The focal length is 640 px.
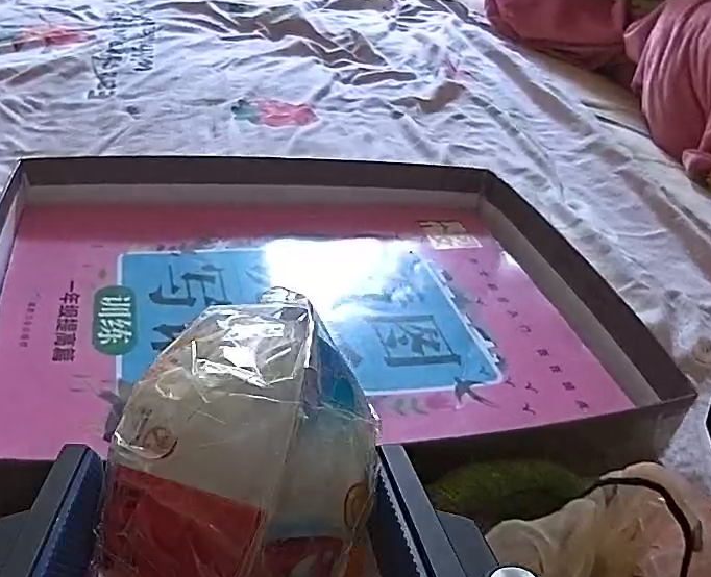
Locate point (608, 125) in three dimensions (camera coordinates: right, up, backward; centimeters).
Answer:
(31.2, 19.4, -72.3)

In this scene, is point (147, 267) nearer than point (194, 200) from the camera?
Yes

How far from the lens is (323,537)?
9.7 cm

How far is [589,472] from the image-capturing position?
251 millimetres

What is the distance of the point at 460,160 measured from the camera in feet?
1.667

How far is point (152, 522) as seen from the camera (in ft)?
0.299

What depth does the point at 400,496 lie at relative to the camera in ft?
0.332

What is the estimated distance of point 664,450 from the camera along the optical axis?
0.269 metres

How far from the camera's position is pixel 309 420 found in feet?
0.323

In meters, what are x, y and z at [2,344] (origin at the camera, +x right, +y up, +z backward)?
(-0.146, -0.024, -0.239)

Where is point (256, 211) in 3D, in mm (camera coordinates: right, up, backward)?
(-57, 45, -372)

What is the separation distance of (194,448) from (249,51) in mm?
590

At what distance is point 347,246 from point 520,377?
124mm

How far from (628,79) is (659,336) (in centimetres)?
70.1

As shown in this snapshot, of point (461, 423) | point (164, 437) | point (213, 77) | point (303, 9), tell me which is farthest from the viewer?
point (303, 9)

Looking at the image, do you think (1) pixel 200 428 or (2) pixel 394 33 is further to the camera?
(2) pixel 394 33

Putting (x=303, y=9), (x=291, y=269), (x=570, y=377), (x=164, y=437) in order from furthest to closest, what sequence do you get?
(x=303, y=9) → (x=291, y=269) → (x=570, y=377) → (x=164, y=437)

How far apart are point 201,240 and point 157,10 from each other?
1.564ft

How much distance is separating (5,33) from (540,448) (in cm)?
61.2

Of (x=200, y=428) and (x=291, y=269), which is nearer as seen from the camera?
(x=200, y=428)

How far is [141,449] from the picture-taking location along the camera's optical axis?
0.095 metres

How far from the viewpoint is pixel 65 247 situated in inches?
12.09

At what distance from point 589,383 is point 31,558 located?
26.7cm
